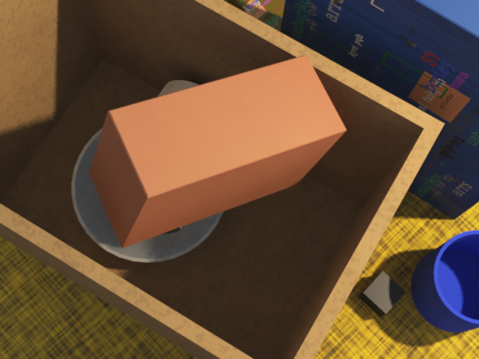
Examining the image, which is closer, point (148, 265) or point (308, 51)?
point (308, 51)

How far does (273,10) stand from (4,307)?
34.9 centimetres

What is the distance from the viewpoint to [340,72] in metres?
0.510

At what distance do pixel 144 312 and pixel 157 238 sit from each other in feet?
0.740

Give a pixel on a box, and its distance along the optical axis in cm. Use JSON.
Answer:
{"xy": [211, 147], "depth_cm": 46.4}

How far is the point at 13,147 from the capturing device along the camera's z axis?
66.1cm

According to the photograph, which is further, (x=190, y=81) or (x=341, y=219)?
(x=341, y=219)

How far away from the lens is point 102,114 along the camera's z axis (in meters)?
0.726

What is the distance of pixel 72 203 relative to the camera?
0.703m

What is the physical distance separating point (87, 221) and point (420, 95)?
0.302 meters

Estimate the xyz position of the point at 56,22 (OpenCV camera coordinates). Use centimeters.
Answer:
(-14.2, -12.2, 60.8)

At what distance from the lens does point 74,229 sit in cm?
69.6

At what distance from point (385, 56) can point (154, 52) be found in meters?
0.208

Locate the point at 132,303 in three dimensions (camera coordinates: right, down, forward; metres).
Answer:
(-0.064, 0.074, 0.465)

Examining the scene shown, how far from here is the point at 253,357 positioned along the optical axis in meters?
0.671

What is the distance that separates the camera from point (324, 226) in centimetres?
70.4

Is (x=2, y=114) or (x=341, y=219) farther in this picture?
(x=341, y=219)

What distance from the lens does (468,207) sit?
67.0cm
